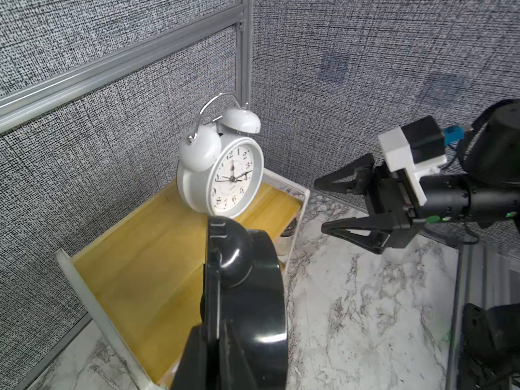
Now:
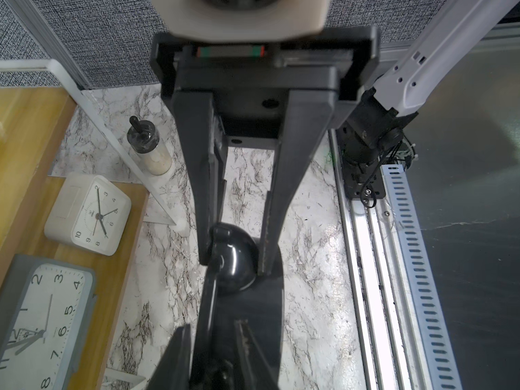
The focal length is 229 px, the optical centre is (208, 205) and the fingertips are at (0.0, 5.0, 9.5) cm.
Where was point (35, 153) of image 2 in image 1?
[278, 226]
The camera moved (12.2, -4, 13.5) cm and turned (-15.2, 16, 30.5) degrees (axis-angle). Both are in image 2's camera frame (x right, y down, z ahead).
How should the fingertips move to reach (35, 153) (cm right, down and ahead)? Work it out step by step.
In image 1: (278, 226)
Lens distortion: small
With the camera's turn undone = (278, 226) rotated by (15.2, -16, -30.5) degrees = (201, 146)
Parallax in x = 201 - 35 = 166 px
Pixels from centre = 201 - 208 = -7 px
Depth = (focal length * move right - pixels from centre * move ahead) / parallax = (229 * 12.2 - (-7) * 13.5) / 166 = (2793.8 - (-94.5)) / 166 = 2888.3 / 166 = 17.4 cm
Right of the camera ~ -13.2 cm
Down from the camera ~ -3.7 cm
From the fingertips = (right, down, depth) - fingertips = (-13.2, -3.7, 17.4) - (0.0, 5.0, 9.5) = (-13.2, -8.7, 7.9) cm
Is that point where the fingertips would close? no
